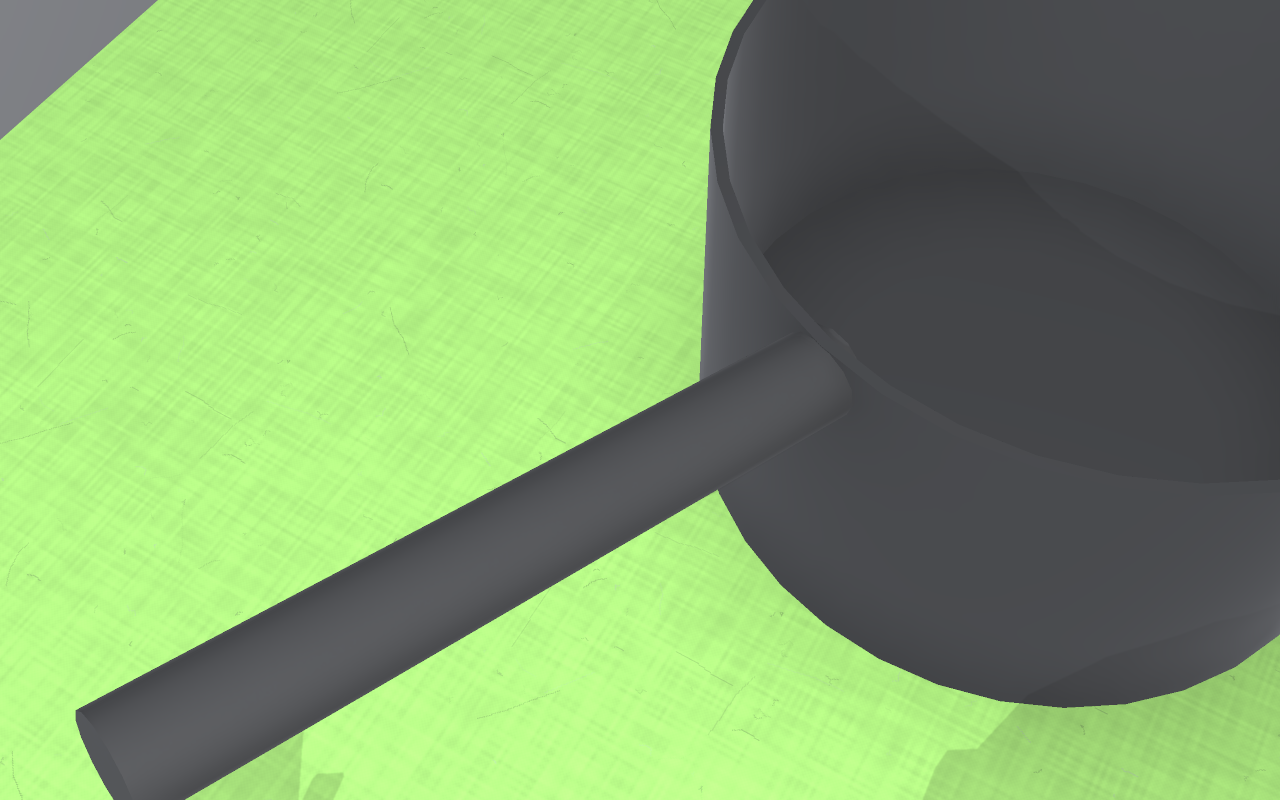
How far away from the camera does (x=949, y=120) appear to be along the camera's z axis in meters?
0.494

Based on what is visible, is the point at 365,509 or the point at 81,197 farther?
the point at 81,197

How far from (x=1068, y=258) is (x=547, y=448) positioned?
18.0 centimetres

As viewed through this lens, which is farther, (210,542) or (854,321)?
(854,321)

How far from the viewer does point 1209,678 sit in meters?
0.414

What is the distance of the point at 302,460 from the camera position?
448 millimetres

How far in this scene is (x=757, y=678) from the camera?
1.350 ft

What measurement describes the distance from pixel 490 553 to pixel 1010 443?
217mm

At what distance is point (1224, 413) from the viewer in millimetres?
458

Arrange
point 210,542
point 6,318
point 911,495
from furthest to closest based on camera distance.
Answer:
point 6,318 > point 210,542 > point 911,495

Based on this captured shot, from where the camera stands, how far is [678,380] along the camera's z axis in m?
0.466

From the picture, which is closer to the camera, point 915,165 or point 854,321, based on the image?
point 854,321

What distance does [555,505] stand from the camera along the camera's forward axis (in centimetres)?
29.2

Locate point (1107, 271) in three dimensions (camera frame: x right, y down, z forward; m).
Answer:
(0.149, -0.041, 0.489)

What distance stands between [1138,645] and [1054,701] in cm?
3.8

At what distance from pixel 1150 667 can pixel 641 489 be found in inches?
6.44

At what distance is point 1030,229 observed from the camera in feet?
1.634

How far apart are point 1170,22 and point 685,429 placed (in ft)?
0.772

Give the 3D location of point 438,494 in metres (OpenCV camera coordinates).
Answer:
(-0.058, 0.027, 0.442)

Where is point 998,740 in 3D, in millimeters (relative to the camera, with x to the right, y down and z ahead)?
(94, 90, 403)

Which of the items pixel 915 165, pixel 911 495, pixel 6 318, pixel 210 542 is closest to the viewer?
pixel 911 495

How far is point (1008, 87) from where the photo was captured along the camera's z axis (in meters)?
0.484

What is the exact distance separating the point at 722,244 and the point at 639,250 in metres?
0.130
